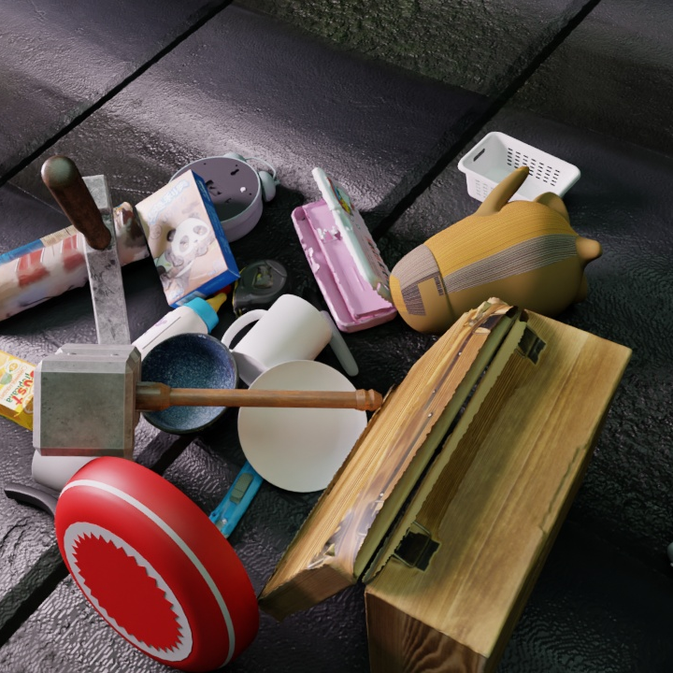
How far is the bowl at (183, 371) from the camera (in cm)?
92.0
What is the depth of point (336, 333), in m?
0.971
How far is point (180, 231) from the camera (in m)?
1.009
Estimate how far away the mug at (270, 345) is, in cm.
94.7
